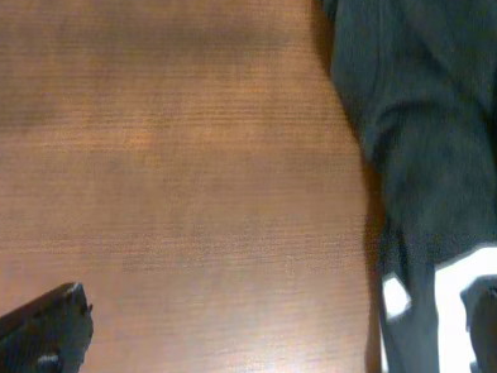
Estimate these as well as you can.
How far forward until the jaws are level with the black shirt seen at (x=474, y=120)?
Approximately 5in
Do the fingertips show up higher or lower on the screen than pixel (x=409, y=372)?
Higher
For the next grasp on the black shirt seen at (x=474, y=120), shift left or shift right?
Right
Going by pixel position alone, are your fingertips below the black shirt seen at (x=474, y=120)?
Yes
